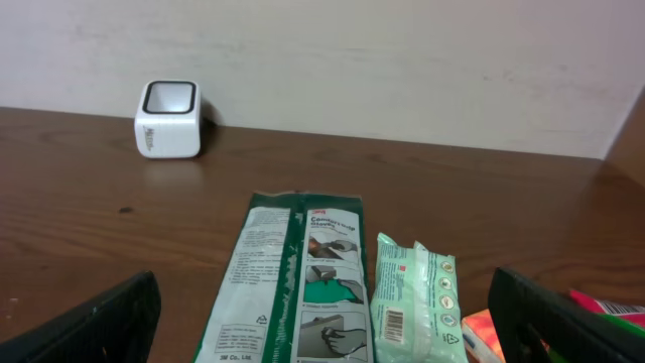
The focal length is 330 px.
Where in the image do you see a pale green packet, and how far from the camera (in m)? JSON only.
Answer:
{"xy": [415, 296], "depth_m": 0.284}

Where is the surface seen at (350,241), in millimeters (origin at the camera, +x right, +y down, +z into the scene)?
(32, 64, 342)

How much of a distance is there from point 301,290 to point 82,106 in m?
0.582

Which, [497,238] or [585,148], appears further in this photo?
[585,148]

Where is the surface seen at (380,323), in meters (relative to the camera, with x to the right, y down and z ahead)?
(0.049, 0.115, 0.262)

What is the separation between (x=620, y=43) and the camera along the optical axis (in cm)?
52.7

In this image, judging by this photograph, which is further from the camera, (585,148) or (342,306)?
(585,148)

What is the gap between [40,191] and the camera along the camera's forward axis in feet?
1.312

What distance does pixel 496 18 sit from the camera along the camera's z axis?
0.512m

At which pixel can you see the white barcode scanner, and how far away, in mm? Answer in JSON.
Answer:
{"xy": [169, 119], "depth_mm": 458}

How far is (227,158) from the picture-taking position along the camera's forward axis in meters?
0.509

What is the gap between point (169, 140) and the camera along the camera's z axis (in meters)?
0.469

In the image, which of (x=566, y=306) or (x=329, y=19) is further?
(x=329, y=19)

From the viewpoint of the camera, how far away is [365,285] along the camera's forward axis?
11.48 inches

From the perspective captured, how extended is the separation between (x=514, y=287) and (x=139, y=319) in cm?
9.7

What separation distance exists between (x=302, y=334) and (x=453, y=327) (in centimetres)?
12.3

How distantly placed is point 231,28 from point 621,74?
25.96 inches

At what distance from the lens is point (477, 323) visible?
26.1 centimetres

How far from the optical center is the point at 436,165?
1.796ft
